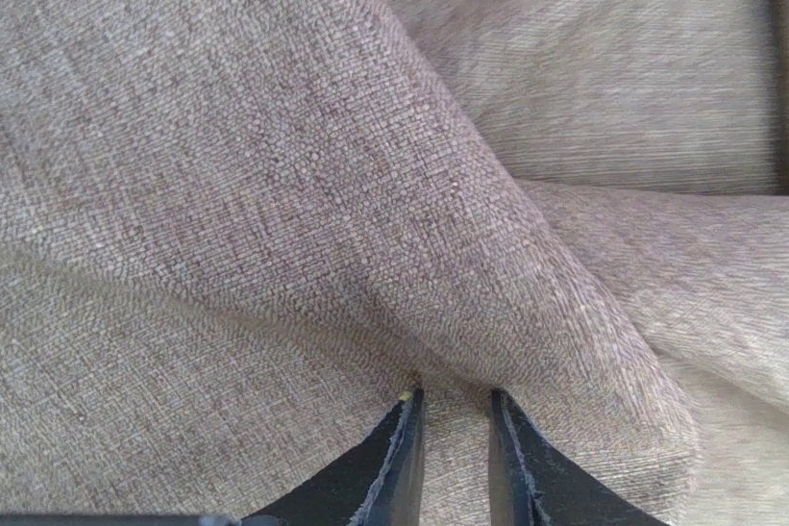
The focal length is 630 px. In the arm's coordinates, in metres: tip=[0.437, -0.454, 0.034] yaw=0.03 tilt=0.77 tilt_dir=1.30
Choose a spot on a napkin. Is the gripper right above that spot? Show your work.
Napkin: at (197, 193)
Going straight down, the gripper lands at: (454, 407)
Offset right in the image ~ -0.056 m
Offset up in the image ~ 0.049 m
Image right, in the arm's axes = (cos(yaw), sin(yaw)) = (cos(0.03), sin(0.03)) = (1.000, 0.030)
Image up, in the arm's axes = (-sin(yaw), cos(yaw)) = (-0.030, 1.000)
Move = offset right * image right + offset up * image up = -0.056 * (1.000, 0.030) + 0.049 * (-0.030, 1.000) = (-0.057, 0.047) m
New position = tip + move = (0.437, -0.454) + (-0.057, 0.047) = (0.380, -0.407) m
Distance to move = sqrt((-0.057)**2 + 0.047**2) = 0.074 m
Lined up (within 0.02 m)? 0.074 >= 0.02, so no
